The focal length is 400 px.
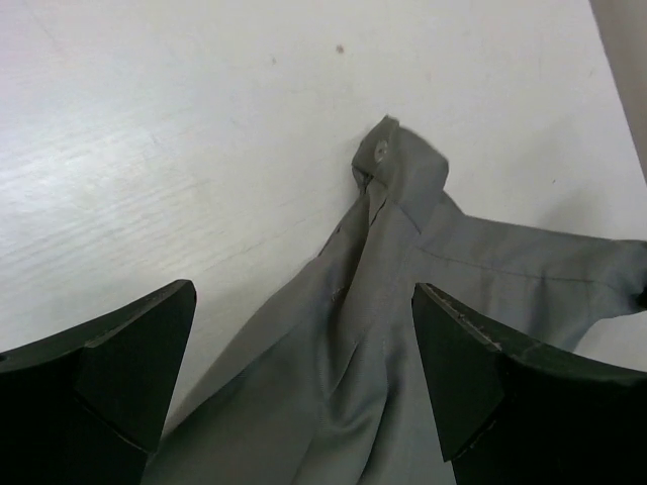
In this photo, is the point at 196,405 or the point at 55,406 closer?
the point at 55,406

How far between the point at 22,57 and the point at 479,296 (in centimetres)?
32.8

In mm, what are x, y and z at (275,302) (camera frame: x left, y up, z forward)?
(24, -34, 241)

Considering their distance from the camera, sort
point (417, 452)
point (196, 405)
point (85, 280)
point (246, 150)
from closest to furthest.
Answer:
point (85, 280) → point (196, 405) → point (246, 150) → point (417, 452)

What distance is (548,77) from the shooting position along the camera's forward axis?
41.0 cm

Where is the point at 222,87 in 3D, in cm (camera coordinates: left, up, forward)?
(5.6, 9.5, 23.6)

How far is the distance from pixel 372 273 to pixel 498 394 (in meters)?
0.16

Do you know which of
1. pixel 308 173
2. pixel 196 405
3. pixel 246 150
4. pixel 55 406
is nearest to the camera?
pixel 55 406

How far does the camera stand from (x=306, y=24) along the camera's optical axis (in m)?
0.27

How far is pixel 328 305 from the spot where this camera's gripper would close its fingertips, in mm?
108

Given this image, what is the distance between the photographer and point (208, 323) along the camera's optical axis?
22.4 cm

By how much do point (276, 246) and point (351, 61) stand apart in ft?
0.48

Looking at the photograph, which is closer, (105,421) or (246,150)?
(105,421)

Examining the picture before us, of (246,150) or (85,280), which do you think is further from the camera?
(246,150)

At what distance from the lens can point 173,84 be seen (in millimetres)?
222

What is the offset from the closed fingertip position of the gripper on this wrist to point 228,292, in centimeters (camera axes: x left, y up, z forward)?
(4.5, -1.0, 8.2)

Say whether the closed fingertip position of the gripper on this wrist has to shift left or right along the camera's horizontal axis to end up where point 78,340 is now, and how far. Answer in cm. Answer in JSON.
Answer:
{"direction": "left", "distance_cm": 4.8}

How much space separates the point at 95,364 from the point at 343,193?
0.21m

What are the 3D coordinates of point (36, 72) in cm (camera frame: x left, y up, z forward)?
(13.6, 8.5, 19.1)

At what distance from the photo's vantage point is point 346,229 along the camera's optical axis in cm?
26.7

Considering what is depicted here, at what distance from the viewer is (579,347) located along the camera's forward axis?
404 millimetres

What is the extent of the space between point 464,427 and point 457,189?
10.35 inches

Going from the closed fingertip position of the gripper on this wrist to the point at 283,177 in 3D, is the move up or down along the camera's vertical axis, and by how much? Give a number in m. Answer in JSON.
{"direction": "up", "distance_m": 0.061}

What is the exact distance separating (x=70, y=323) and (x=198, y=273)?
6.6 centimetres

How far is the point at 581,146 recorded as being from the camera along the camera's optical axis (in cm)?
43.4

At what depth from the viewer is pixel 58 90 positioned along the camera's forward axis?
0.639 ft

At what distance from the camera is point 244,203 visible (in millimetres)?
239
